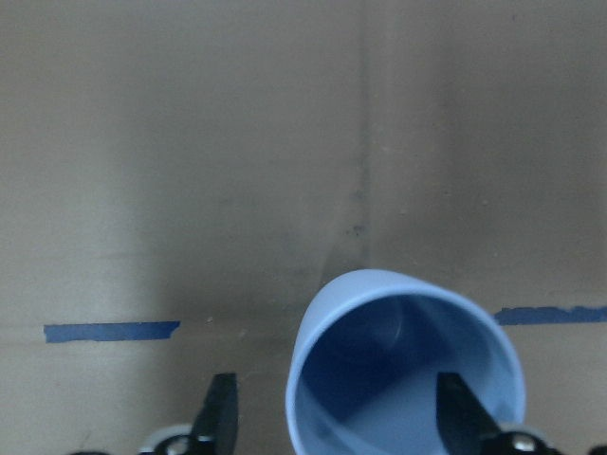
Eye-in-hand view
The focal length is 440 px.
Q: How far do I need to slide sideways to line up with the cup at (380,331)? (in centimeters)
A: right 2.9cm
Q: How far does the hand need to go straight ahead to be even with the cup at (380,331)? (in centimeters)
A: approx. 8.1cm
